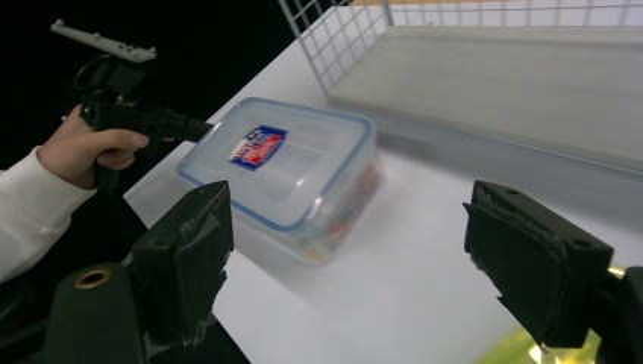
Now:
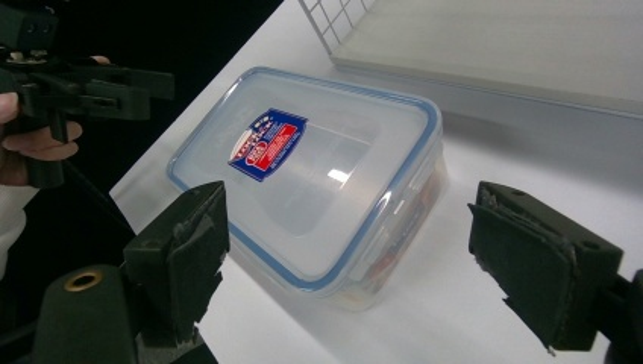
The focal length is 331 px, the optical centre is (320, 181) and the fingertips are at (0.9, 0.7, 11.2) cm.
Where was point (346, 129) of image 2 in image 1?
[313, 137]
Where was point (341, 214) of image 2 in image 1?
[306, 190]
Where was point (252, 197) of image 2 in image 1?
[246, 183]
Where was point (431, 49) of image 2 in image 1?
[400, 93]
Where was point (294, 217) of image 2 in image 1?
[276, 193]
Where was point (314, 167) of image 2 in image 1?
[290, 161]
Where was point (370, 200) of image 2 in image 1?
[326, 181]
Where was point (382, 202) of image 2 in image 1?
[334, 181]
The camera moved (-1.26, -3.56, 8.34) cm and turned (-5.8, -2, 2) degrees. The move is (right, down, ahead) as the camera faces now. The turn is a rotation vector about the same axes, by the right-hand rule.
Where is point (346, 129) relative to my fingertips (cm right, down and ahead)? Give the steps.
Match in image 1: (313, 137)
Lens distortion: small
Corrected for the turn = (313, 137) rotated by (5.8, 2, -2) degrees = (322, 102)
Shift in y = 102 - 129 = -27 px
Pixels from centre = 102 - 181 = -79 px
Depth = (focal length × move down - pixels from centre × move ahead) / shift = (331 × (-3.56) - (-79) × 8.34) / (-27) = (-1178.36 - (-658.86)) / (-27) = -519.5 / (-27) = 19.2 cm
Right of the camera = (x - centre x) × depth / focal length = (346 - 320) × 19.2 / 331 = 1.5 cm
Down from the camera = (y - centre y) × depth / focal length = (129 - 181) × 19.2 / 331 = -3.0 cm
Offset = (right, down, depth) - fingertips = (1.5, -3.0, 19.2) - (0.9, 0.7, 11.2) = (0.6, -3.7, 8.0) cm
Is that point where the fingertips would close? no
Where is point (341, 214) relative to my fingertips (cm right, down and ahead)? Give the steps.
Match in image 1: (306, 190)
Lens distortion: small
Corrected for the turn = (306, 190) rotated by (5.8, 2, -2) degrees = (317, 157)
Shift in y = 157 - 214 = -57 px
Pixels from centre = 157 - 181 = -24 px
Depth = (focal length × move down - pixels from centre × move ahead) / shift = (331 × (-3.56) - (-24) × 8.34) / (-57) = (-1178.36 - (-200.16)) / (-57) = -978.2 / (-57) = 17.2 cm
Right of the camera = (x - centre x) × depth / focal length = (341 - 320) × 17.2 / 331 = 1.1 cm
Down from the camera = (y - centre y) × depth / focal length = (214 - 181) × 17.2 / 331 = 1.7 cm
Offset = (right, down, depth) - fingertips = (1.1, 1.7, 17.2) - (0.9, 0.7, 11.2) = (0.2, 1.0, 6.0) cm
Is that point where the fingertips would close? no
